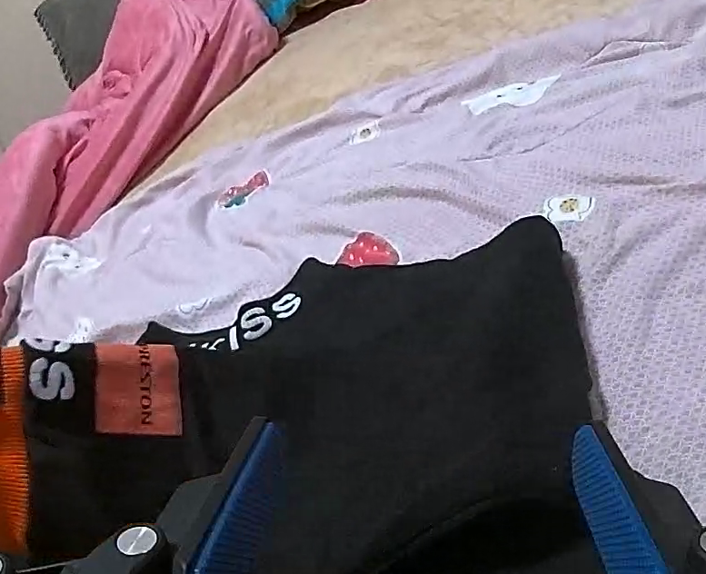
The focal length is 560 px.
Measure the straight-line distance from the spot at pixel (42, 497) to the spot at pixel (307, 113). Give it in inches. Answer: 27.1 inches
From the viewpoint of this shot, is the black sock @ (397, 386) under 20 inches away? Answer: yep
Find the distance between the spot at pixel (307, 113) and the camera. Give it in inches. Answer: 31.0 inches
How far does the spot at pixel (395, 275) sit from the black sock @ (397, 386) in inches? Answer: 3.4 inches
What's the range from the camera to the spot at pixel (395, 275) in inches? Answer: 13.1 inches
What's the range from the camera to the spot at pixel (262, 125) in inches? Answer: 33.6 inches
